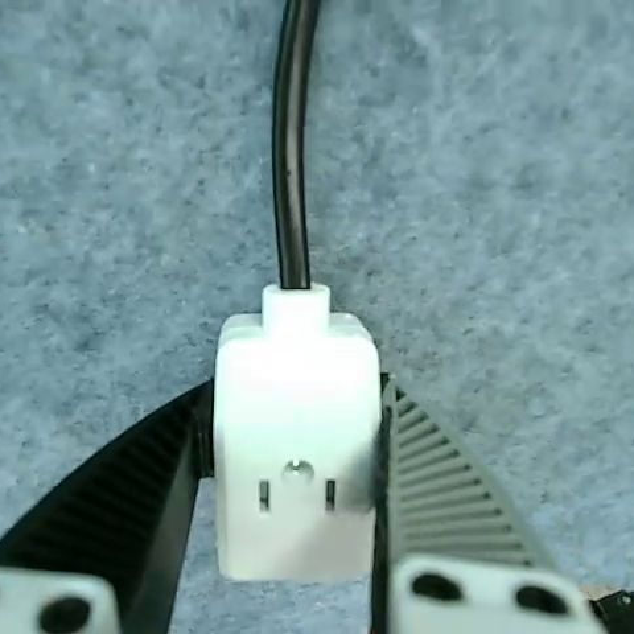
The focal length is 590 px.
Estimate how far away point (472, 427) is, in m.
0.15
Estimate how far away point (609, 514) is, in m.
0.18
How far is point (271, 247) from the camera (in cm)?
11.2
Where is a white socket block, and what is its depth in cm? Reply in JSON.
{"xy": [293, 396], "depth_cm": 10.9}
